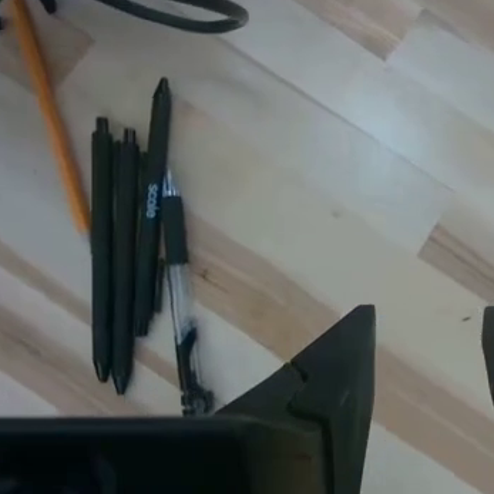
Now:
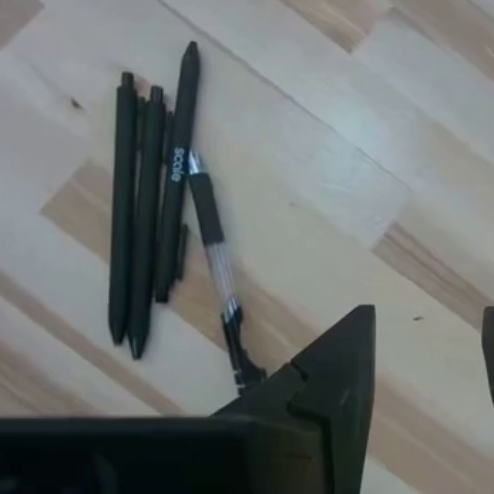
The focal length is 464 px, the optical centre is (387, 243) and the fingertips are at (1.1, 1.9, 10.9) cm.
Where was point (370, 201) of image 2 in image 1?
[413, 206]
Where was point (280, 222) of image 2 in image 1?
[326, 232]
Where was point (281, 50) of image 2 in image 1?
[319, 65]
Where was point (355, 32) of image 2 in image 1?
[389, 38]
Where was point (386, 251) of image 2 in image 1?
[431, 254]
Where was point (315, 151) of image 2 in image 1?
[357, 161]
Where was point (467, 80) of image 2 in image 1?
out of view
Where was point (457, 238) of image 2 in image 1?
out of view
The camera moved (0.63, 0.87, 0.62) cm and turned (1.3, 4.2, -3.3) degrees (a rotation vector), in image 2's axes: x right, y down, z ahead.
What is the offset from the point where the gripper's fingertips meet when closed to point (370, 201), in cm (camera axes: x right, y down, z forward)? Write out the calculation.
Same point in image 1: (413, 206)
Lens distortion: small
Without the rotation = (413, 206) rotated by (-1.3, -4.2, 3.3) degrees = (381, 217)
Disparity in y = 217 - 201 = 16 px
Pixels from centre = 217 - 243 = -26 px
Depth = (focal length * move down - pixels from centre * move ahead) / disparity = (464 * 0.87 - (-26) * 0.62) / 16 = (403.68 - (-16.12)) / 16 = 419.8 / 16 = 26.2 cm
Right of the camera = (x - centre x) * depth / focal length = (370 - 387) * 26.2 / 464 = -1.0 cm
Down from the camera = (y - centre y) * depth / focal length = (201 - 243) * 26.2 / 464 = -2.4 cm
Offset = (right, down, depth) - fingertips = (-1.0, -2.4, 26.2) - (1.1, 1.9, 10.9) = (-2.1, -4.3, 15.3) cm
If I closed now, would that point be between the fingertips? no
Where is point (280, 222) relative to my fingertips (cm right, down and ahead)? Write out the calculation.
Same point in image 1: (326, 232)
Lens distortion: small
Without the rotation = (326, 232) rotated by (-1.3, -4.2, 3.3) degrees = (291, 238)
Disparity in y = 238 - 222 = 16 px
Pixels from centre = 238 - 243 = -5 px
Depth = (focal length * move down - pixels from centre * move ahead) / disparity = (464 * 0.87 - (-5) * 0.62) / 16 = (403.68 - (-3.1)) / 16 = 406.78 / 16 = 25.4 cm
Right of the camera = (x - centre x) * depth / focal length = (280 - 387) * 25.4 / 464 = -5.9 cm
Down from the camera = (y - centre y) * depth / focal length = (222 - 243) * 25.4 / 464 = -1.1 cm
Offset = (right, down, depth) - fingertips = (-5.9, -1.1, 25.4) - (1.1, 1.9, 10.9) = (-7.0, -3.0, 14.5) cm
If I closed now, would that point be between the fingertips? no
